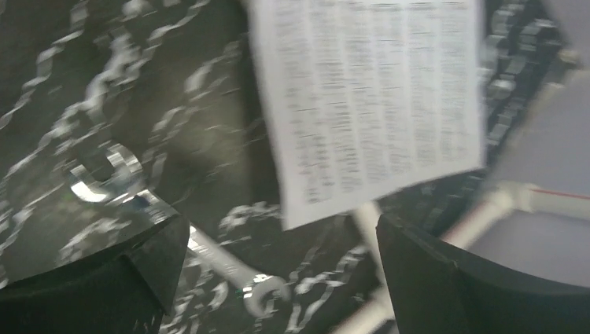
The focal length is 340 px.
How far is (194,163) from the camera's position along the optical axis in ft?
0.954

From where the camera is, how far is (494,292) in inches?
2.69

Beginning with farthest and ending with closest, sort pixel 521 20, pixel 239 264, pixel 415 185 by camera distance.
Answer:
pixel 521 20, pixel 415 185, pixel 239 264

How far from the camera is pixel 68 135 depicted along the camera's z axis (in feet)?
0.825

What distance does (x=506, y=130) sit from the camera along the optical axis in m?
0.443

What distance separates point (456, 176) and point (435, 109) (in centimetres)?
9.0

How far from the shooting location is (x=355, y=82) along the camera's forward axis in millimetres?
330

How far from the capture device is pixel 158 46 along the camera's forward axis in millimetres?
269

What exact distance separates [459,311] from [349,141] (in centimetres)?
24.7

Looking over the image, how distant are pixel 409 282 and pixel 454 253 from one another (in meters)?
0.024

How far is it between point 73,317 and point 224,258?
0.789ft

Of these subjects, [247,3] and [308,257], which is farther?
[308,257]

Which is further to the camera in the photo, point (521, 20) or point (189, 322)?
point (521, 20)

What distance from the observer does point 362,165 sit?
0.331 m

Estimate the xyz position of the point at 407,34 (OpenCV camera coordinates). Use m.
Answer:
(0.116, -0.138, 0.360)

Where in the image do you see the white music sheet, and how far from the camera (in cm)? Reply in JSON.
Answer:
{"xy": [370, 94], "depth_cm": 34.2}

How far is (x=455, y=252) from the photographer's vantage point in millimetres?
96

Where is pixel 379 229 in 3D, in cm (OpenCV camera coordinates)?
(3.6, 2.7, 14.8)
